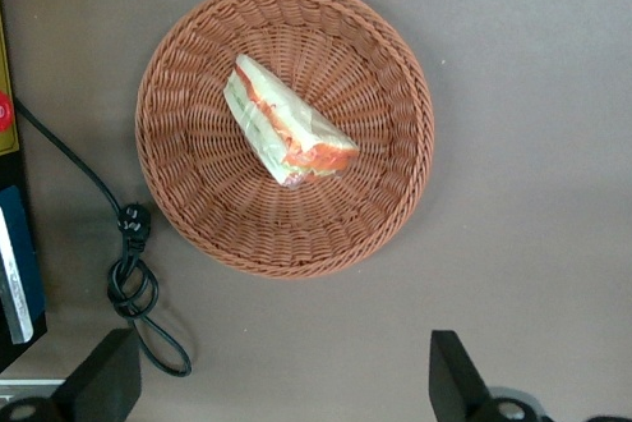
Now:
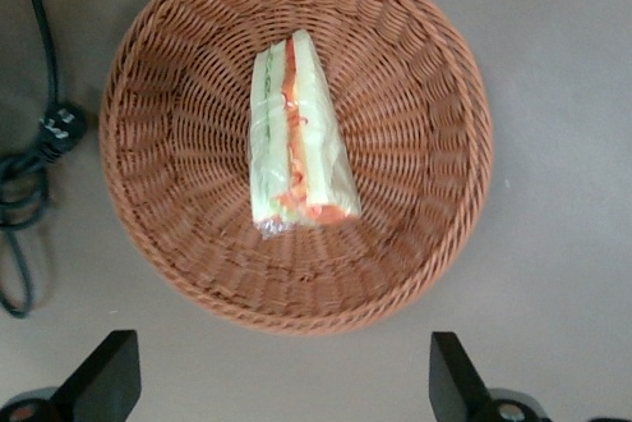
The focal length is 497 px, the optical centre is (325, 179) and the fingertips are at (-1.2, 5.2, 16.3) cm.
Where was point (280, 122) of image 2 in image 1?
[259, 116]
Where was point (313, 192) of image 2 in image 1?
[303, 142]
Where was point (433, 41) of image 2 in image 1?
[322, 4]
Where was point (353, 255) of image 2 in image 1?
[373, 180]
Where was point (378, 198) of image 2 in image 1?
[363, 130]
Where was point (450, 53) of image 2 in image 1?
[336, 3]
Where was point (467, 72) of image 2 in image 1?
[356, 7]
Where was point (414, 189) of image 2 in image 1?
[382, 108]
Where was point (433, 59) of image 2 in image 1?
[331, 15]
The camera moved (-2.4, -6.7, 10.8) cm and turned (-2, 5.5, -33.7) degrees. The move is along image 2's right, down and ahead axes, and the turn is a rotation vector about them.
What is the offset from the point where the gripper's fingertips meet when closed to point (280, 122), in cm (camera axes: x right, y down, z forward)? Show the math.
Match in image 1: (259, 116)
Lens distortion: small
With the camera's turn undone = (259, 116) rotated by (2, -5.5, 33.7) degrees = (264, 58)
Parallax in y = 58 - 122 = -64 px
Pixels from centre = 58 - 179 = -121 px
Depth = (focal length * move down - pixels from centre * move ahead) / parallax = (497 * (-6.7) - (-121) * 10.8) / (-64) = (-3329.9 - (-1306.8)) / (-64) = -2023.1 / (-64) = 31.6 cm
Right of the camera = (x - centre x) * depth / focal length = (280 - 325) * 31.6 / 497 = -2.9 cm
Down from the camera = (y - centre y) * depth / focal length = (122 - 179) * 31.6 / 497 = -3.6 cm
Offset = (right, down, depth) - fingertips = (-2.9, -3.6, 31.6) - (-1.2, 5.2, 16.3) = (-1.7, -8.8, 15.3) cm
Between the fingers? no
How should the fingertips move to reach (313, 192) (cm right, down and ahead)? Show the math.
Match in image 1: (303, 142)
Lens distortion: small
With the camera's turn undone = (303, 142) rotated by (2, -5.5, 33.7) degrees = (287, 105)
Parallax in y = 105 - 192 = -87 px
Pixels from centre = 105 - 179 = -74 px
Depth = (focal length * move down - pixels from centre * move ahead) / parallax = (497 * (-6.7) - (-74) * 10.8) / (-87) = (-3329.9 - (-799.2)) / (-87) = -2530.7 / (-87) = 29.1 cm
Right of the camera = (x - centre x) * depth / focal length = (313 - 325) * 29.1 / 497 = -0.7 cm
Down from the camera = (y - centre y) * depth / focal length = (192 - 179) * 29.1 / 497 = 0.8 cm
Offset = (right, down, depth) - fingertips = (-0.7, 0.8, 29.1) - (-1.2, 5.2, 16.3) = (0.5, -4.4, 12.8) cm
Between the fingers? no
